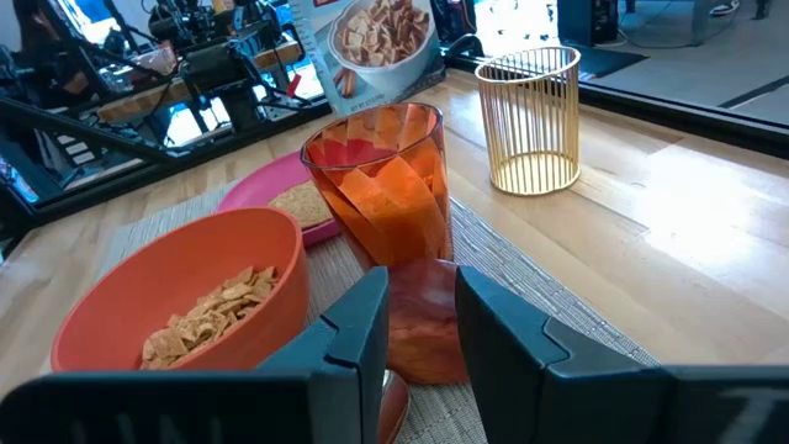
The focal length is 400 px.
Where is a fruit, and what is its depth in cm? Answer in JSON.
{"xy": [419, 323], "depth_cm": 19.4}
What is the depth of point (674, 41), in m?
2.498
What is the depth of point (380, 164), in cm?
21.4
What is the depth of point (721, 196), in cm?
28.4
